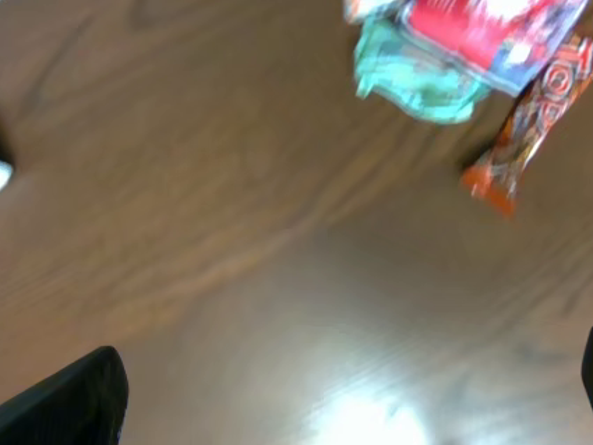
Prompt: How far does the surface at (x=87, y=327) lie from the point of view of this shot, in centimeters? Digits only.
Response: 46.1

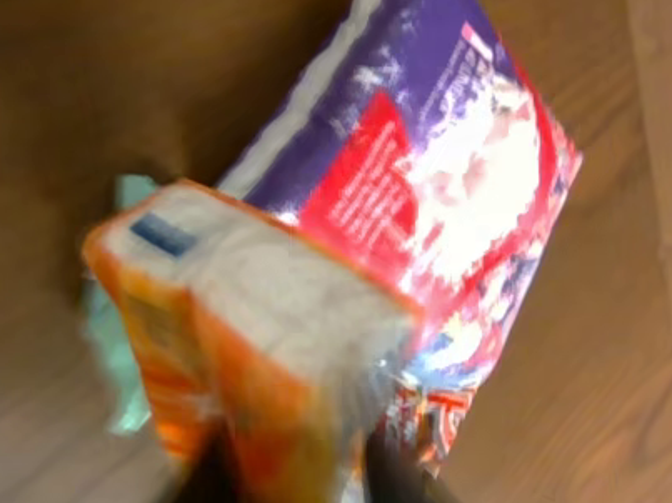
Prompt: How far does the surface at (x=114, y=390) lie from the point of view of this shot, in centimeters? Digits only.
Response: 18.6

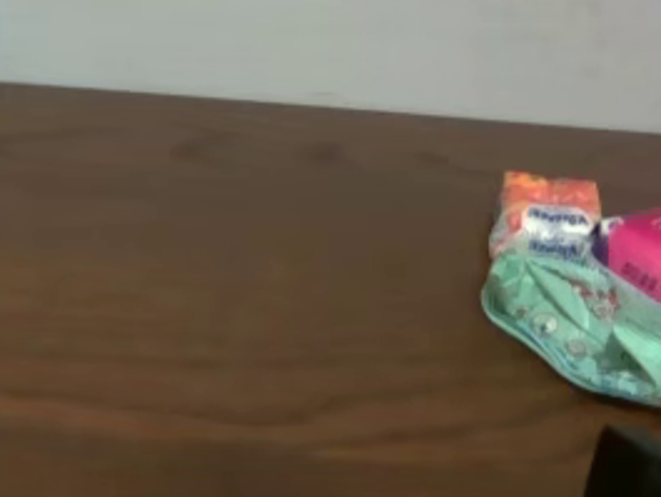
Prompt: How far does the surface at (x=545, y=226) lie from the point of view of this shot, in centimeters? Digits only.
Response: 45.5

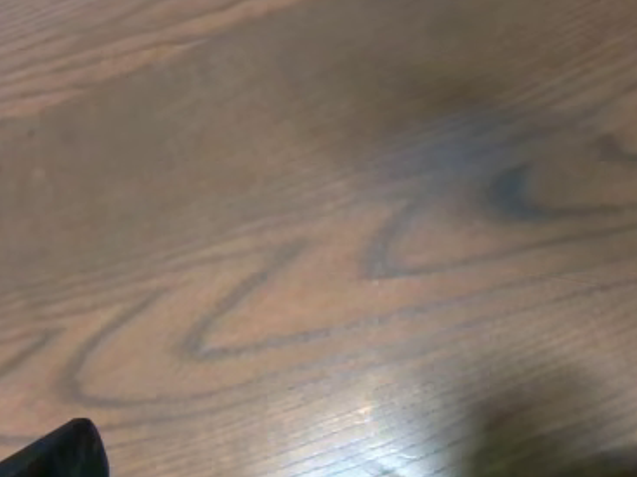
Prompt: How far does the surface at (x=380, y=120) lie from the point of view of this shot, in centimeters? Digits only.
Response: 39.8

